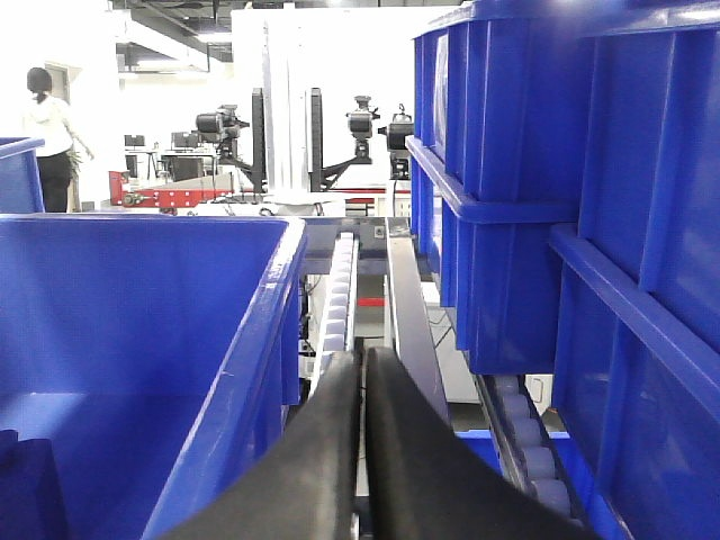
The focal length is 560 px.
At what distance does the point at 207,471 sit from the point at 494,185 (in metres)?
0.36

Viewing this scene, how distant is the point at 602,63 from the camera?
0.40m

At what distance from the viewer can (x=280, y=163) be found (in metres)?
2.25

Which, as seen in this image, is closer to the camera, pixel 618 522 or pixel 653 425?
pixel 653 425

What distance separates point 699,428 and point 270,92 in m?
2.11

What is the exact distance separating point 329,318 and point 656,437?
0.40 m

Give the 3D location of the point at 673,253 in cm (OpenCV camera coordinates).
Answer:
(17.6, 0.2, 31.7)

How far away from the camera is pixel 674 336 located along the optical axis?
0.29 metres

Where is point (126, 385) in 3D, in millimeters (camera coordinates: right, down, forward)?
(-213, 123, 512)

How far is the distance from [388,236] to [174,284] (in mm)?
460

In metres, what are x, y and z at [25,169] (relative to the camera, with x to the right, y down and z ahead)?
(-0.510, -0.123, 0.855)

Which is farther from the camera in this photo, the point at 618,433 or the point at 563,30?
the point at 563,30

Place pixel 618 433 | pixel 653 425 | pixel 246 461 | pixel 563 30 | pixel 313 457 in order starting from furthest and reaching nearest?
pixel 563 30 > pixel 618 433 > pixel 653 425 > pixel 246 461 > pixel 313 457

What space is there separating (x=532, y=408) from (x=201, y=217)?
1.130 ft

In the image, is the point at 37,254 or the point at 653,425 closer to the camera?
the point at 653,425

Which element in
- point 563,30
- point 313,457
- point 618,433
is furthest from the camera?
point 563,30

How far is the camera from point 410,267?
2.501 ft

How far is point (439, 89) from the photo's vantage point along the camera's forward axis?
0.70 metres

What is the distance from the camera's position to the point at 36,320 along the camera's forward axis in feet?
1.62

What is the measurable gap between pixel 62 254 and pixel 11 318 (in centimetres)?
8.1

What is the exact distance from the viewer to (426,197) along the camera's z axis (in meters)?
0.83

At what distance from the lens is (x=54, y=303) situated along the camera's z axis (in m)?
0.49

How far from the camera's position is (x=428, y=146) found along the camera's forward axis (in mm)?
802
